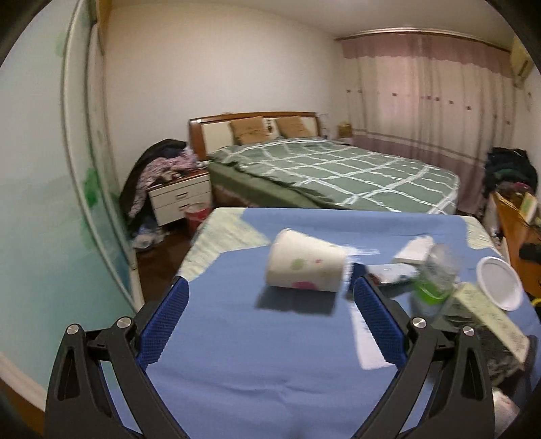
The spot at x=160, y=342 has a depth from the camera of 2.7 inches.
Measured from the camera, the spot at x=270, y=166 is 62.1 inches away.
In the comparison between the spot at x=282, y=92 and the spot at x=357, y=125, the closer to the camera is the spot at x=282, y=92.
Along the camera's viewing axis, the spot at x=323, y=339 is 7.1 inches out.
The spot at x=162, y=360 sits 6.3 inches from the camera.
